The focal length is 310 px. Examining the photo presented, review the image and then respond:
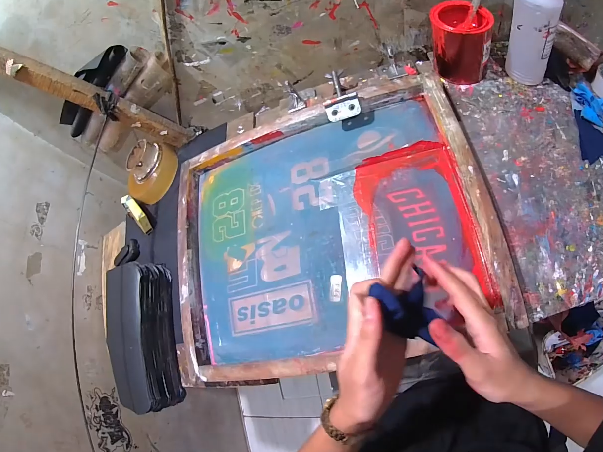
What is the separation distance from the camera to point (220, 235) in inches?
23.06

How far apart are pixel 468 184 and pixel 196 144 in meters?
0.626

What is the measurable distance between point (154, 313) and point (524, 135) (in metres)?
0.762

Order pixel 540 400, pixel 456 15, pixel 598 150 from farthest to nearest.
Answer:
pixel 456 15 → pixel 598 150 → pixel 540 400

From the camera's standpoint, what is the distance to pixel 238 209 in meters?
0.583

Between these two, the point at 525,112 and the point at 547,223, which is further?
the point at 525,112

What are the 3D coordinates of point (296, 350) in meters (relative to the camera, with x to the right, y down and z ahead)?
(-0.014, 0.196, 0.459)

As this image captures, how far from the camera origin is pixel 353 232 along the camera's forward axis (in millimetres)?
476

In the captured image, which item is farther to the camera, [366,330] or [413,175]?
[413,175]

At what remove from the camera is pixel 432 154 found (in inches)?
18.03

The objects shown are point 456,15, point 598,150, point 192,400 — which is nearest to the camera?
point 598,150

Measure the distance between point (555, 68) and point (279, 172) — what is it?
1.988 ft

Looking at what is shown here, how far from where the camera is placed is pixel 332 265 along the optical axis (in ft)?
1.553

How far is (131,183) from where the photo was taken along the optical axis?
0.686 metres

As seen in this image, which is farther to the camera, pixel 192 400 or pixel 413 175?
pixel 192 400

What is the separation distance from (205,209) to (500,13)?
0.737 metres

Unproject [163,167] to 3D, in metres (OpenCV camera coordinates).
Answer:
(-0.341, -0.141, 0.683)

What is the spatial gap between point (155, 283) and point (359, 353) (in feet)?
1.611

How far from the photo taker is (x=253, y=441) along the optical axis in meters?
1.103

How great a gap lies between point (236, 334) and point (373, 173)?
1.191 feet

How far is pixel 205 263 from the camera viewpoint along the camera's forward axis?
58.0cm

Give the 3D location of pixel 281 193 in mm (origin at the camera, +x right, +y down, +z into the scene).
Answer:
(-37, -58, 554)

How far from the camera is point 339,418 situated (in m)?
0.238
